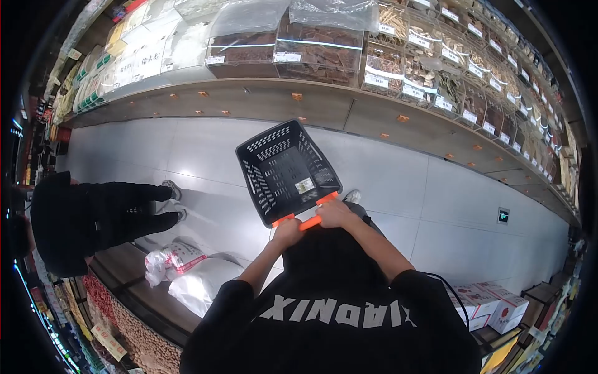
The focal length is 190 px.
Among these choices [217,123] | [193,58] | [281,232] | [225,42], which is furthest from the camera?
[217,123]

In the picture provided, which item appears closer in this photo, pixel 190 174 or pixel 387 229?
pixel 387 229

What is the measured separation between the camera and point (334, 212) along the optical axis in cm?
56.6

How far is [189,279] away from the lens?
1075 millimetres

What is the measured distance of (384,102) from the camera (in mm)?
783

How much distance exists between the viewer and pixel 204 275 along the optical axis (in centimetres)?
113.5

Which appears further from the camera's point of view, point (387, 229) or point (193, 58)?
point (387, 229)

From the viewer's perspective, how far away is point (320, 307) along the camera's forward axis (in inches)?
9.74

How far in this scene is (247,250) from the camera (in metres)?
1.634

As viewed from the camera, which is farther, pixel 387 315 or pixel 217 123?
pixel 217 123

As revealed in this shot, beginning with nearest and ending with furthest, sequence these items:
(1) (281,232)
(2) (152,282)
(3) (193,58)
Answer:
1. (1) (281,232)
2. (3) (193,58)
3. (2) (152,282)

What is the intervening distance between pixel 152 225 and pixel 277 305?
2053 millimetres

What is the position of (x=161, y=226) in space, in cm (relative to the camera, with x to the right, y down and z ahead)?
(-140.9, 35.7, 151.0)

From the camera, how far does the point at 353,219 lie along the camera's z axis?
1.745 ft

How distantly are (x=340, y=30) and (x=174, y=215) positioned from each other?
1891 mm

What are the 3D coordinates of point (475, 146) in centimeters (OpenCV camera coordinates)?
(111.7, -28.2, 84.3)

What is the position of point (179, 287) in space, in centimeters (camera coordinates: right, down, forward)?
(-87.0, 68.2, 102.3)

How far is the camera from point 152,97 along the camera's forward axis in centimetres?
101.2

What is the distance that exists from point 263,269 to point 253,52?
0.804 m

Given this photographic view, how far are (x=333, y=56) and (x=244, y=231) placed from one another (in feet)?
4.858

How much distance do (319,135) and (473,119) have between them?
43.78 inches

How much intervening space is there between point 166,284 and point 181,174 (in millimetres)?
1073

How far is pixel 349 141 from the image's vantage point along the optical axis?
1.437 meters
